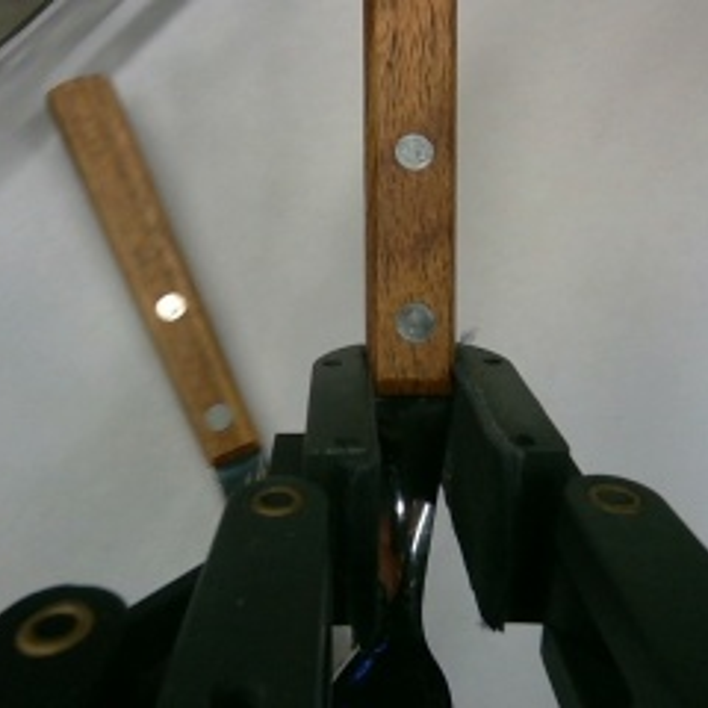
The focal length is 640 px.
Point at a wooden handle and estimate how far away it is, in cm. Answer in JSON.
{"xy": [87, 110], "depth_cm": 15.2}
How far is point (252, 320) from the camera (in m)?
0.159
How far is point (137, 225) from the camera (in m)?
0.149
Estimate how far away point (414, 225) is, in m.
0.085
